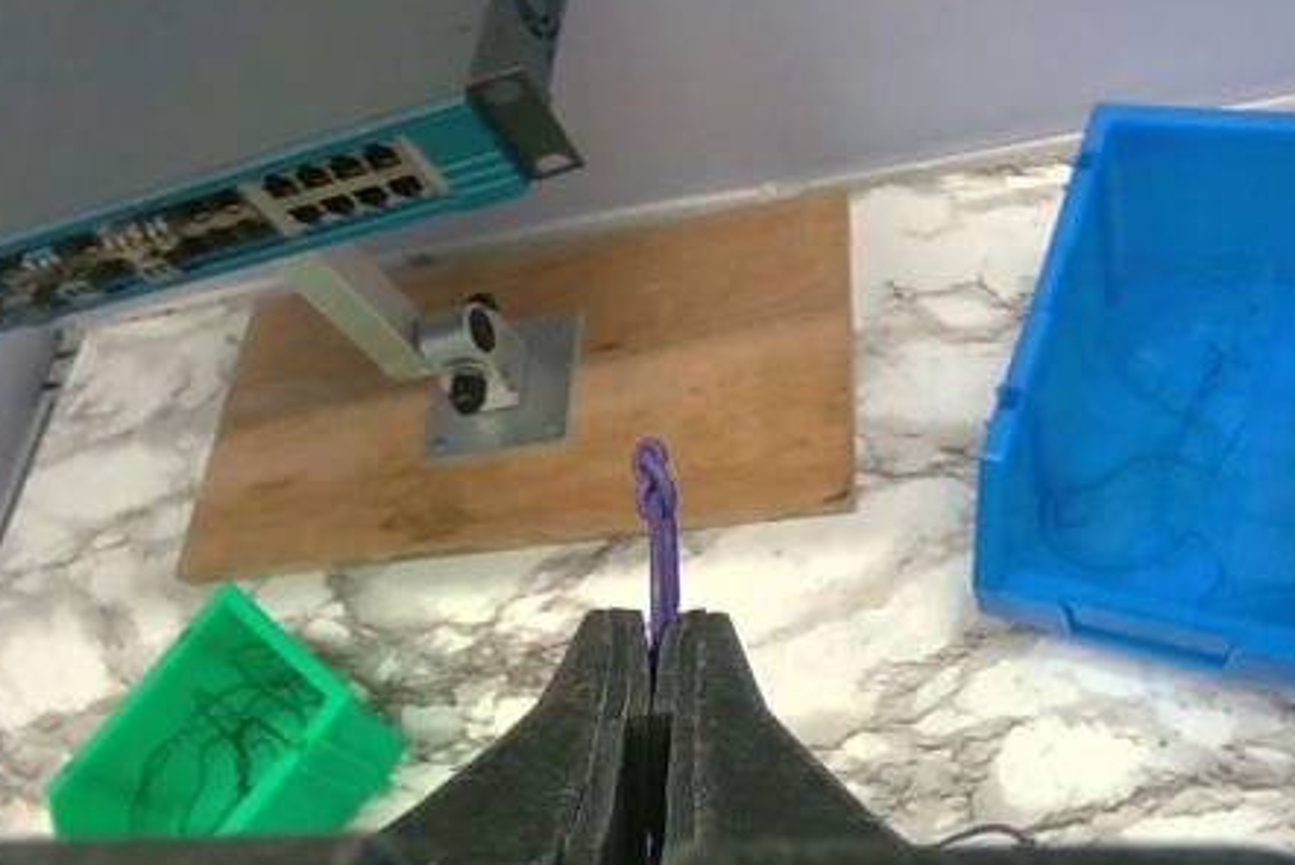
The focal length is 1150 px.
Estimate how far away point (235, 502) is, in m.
0.74
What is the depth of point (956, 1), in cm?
63.1
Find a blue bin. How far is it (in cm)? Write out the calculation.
Location: (1185, 464)
Edge pixels: (1155, 652), (1245, 114)
Apparent span = √((1245 − 1155)² + (652 − 114)²) = 545 px
True span ≈ 24.6 cm
Depth = focal length × true span / apparent span = 1150 × 24.6 / 545 = 51.9 cm
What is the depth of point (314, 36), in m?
0.40
